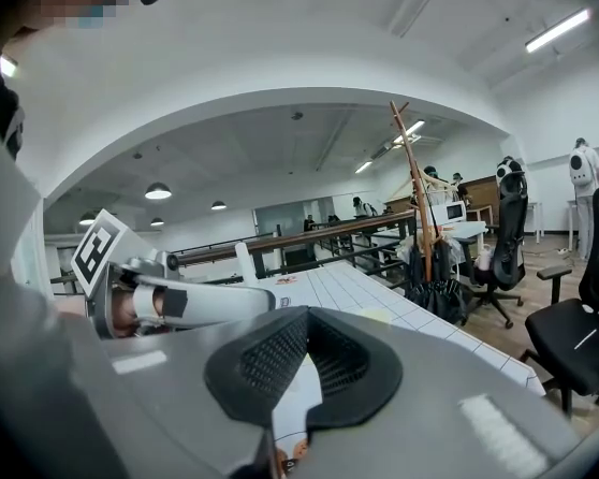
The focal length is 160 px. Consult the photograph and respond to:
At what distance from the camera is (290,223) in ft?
17.42

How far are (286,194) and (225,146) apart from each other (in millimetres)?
2284

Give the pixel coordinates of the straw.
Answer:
(246, 260)

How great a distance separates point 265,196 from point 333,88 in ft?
14.02

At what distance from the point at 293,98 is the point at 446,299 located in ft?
5.75

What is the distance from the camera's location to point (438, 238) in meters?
0.72

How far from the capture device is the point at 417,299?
0.71 metres

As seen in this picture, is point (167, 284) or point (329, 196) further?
point (329, 196)

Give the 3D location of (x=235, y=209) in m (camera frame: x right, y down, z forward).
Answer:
(-2.090, -0.945, 5.081)

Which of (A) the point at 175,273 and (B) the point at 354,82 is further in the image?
(B) the point at 354,82

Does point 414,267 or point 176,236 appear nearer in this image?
point 414,267

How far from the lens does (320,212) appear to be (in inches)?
209.18

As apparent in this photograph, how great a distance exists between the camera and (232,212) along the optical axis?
16.700 ft

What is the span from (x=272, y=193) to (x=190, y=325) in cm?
526.0

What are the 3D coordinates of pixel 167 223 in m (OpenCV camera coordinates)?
(-4.657, -0.486, 4.908)

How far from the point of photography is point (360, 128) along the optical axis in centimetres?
358.5

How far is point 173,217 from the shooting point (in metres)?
4.92

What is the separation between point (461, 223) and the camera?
1314mm
